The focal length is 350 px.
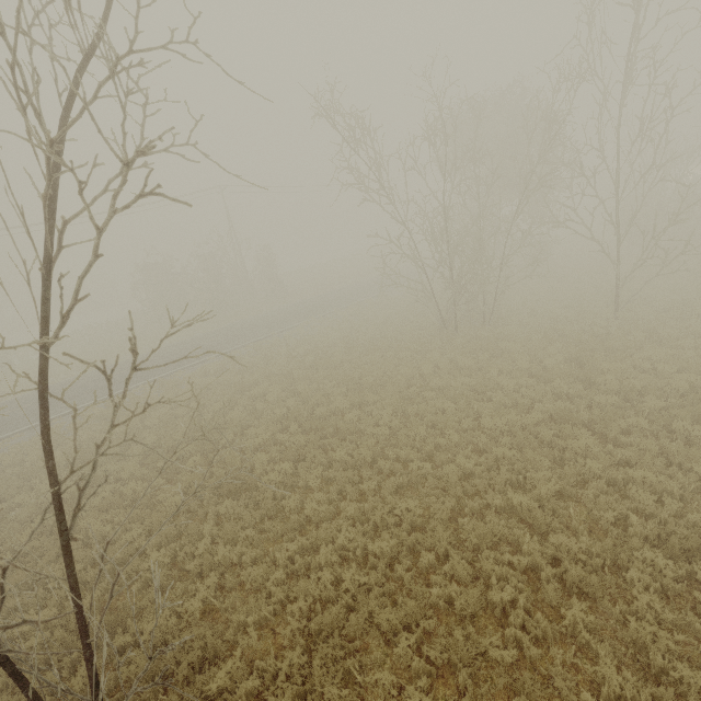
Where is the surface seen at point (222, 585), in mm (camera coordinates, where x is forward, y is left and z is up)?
(7918, 2883, -5308)

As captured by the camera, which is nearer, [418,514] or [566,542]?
[566,542]

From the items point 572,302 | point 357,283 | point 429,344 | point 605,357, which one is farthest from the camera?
point 357,283

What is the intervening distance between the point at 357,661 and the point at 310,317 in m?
23.3

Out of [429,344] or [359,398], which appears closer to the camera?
[359,398]

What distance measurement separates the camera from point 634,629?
5371 mm

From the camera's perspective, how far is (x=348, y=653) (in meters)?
6.24

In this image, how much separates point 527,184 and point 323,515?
15318 millimetres

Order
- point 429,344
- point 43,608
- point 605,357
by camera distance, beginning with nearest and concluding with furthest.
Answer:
point 43,608, point 605,357, point 429,344

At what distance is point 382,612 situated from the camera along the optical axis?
6473 mm

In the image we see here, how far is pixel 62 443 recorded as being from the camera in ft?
50.5

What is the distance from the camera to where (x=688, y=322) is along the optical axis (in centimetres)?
1534

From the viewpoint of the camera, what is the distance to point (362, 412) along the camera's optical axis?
13.8m

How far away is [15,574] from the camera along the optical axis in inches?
328

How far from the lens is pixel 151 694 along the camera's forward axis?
5.94 metres

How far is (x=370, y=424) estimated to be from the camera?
41.0ft

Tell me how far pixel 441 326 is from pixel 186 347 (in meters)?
18.2

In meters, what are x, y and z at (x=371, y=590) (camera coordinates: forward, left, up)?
(7.14, -0.43, -4.90)

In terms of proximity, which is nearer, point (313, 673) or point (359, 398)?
point (313, 673)

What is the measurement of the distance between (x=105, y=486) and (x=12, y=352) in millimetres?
30841
